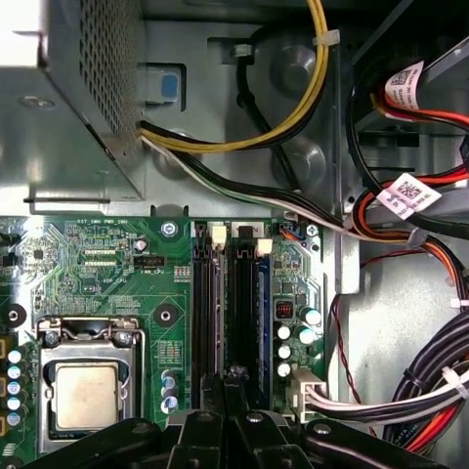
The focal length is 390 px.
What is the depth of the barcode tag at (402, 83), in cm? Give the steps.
Real span ≈ 1.1 cm
Edge pixels: (387, 81), (416, 85)
Apparent span = √((416 - 387)² + (85 - 81)²) = 29 px
Distance = focal length × real span / apparent span = 390 × 1.1 / 29 = 14.8 cm
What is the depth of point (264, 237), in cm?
18.6
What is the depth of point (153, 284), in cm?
19.5
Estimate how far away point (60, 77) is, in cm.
6.1
